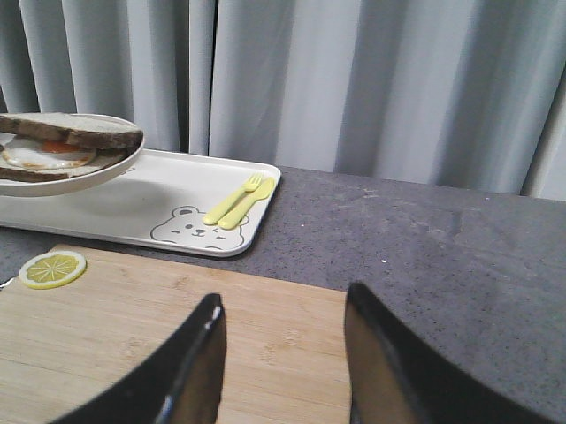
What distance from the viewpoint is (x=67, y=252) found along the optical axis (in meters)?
0.459

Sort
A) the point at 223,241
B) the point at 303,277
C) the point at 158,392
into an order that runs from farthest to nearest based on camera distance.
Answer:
the point at 223,241
the point at 303,277
the point at 158,392

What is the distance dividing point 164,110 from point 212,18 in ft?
0.575

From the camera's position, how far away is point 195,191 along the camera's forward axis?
641 millimetres

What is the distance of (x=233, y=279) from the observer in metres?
0.440

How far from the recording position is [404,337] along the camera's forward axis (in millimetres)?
84

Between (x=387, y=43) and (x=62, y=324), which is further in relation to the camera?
(x=387, y=43)

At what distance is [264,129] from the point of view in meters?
0.784

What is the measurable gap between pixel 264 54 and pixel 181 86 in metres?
0.159

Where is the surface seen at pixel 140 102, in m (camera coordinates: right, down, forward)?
(-0.247, -0.175, 0.773)

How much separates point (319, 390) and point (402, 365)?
277 millimetres

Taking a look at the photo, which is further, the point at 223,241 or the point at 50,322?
the point at 223,241

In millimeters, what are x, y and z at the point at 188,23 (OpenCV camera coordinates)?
(-147, -287, 706)

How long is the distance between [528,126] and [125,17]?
2.211 ft

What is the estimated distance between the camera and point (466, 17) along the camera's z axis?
2.043 feet

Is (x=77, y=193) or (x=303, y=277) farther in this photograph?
(x=77, y=193)

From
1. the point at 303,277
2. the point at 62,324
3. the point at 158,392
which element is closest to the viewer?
the point at 158,392

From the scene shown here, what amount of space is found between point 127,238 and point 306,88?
0.388 m

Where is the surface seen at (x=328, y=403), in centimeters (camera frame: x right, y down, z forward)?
(3.5, 14.6, 31.8)

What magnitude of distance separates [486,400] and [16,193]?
1.551 feet

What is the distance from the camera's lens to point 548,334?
41.9 cm

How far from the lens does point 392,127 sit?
2.415 ft

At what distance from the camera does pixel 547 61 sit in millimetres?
627
